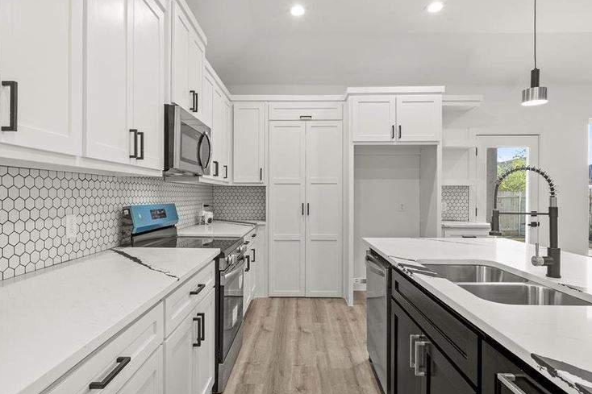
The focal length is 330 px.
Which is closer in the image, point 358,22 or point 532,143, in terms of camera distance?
point 358,22

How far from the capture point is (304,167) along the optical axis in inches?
160

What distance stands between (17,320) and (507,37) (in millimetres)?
4741

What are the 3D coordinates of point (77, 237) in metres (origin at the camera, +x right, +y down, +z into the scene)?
(-1.13, 0.21, 1.72)

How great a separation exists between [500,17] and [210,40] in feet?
9.92

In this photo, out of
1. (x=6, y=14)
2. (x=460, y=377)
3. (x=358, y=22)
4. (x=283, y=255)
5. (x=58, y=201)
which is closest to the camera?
(x=6, y=14)

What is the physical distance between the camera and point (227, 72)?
4254 millimetres

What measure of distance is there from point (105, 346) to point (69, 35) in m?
1.07

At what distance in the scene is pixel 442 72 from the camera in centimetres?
428

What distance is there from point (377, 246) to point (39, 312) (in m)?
1.79

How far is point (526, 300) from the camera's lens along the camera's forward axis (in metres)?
1.49

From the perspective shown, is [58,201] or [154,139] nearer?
[58,201]

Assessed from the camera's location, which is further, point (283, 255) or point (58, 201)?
point (283, 255)

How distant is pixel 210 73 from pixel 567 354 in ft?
10.2

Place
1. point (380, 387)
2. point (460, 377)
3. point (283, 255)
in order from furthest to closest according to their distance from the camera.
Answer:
point (283, 255) → point (380, 387) → point (460, 377)

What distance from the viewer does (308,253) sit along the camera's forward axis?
408 centimetres

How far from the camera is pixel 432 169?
157 inches

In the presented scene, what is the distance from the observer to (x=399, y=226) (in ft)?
14.7

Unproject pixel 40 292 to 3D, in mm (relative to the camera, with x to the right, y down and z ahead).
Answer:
(-854, 321, 1111)

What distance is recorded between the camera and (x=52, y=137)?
110 centimetres

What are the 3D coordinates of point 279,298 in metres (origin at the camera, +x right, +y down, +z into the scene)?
(-0.20, 1.24, 4.08)

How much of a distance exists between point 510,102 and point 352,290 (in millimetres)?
3291

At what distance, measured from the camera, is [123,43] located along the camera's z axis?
5.10ft
